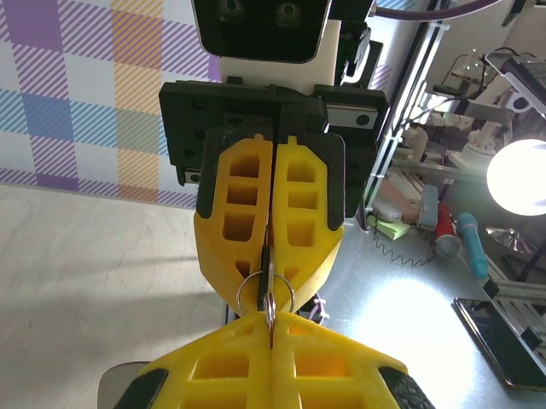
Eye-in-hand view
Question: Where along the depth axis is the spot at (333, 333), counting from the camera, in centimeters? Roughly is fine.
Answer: Roughly 8 cm from the viewpoint.

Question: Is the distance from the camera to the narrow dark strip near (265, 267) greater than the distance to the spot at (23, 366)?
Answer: No

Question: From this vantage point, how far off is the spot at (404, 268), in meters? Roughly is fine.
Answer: It's 0.67 m away.

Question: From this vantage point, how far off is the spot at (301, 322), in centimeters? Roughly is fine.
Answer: I'd say 8 cm.

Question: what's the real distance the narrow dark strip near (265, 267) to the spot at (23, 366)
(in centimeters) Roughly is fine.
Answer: About 43 cm apart.

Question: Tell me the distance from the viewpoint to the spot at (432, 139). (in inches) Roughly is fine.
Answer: 49 in or so.

